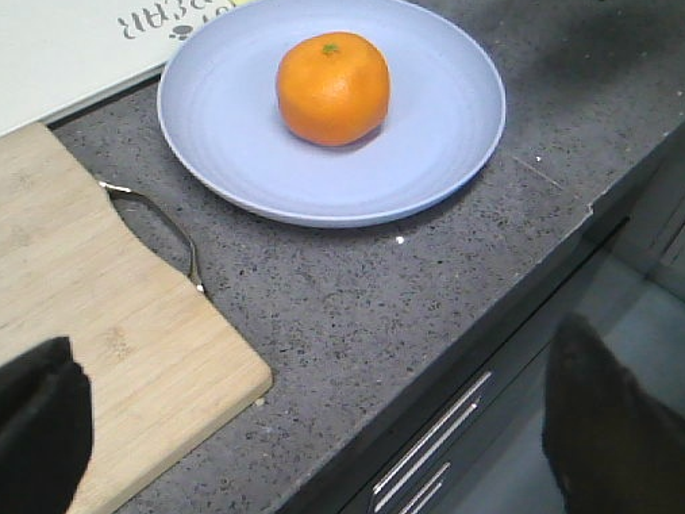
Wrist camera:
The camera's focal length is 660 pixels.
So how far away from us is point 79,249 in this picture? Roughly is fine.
I'd say 36 cm.
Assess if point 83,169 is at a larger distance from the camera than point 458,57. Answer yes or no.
no
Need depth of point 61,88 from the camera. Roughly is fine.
Approximately 46 cm.
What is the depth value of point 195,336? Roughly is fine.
I'd estimate 33 cm.
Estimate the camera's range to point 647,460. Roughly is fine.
Maybe 8 cm.
